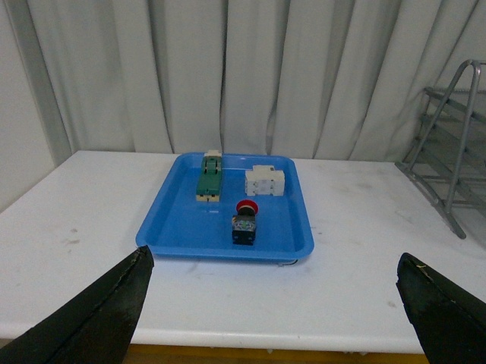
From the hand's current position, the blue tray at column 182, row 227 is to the left.
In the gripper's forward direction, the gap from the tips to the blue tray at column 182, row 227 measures 33 cm.
